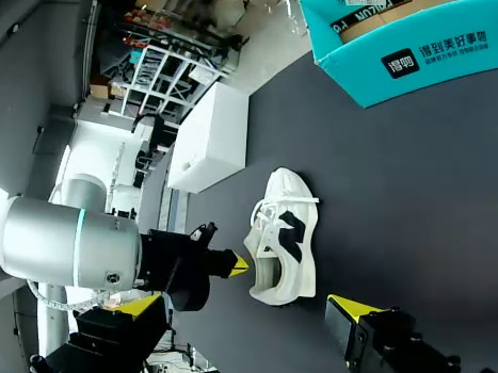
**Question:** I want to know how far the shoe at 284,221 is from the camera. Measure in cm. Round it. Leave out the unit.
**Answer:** 42

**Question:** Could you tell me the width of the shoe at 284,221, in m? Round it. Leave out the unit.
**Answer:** 0.13

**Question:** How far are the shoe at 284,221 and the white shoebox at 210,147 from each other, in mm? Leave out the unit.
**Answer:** 337

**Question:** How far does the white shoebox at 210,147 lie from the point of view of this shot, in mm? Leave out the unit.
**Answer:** 619

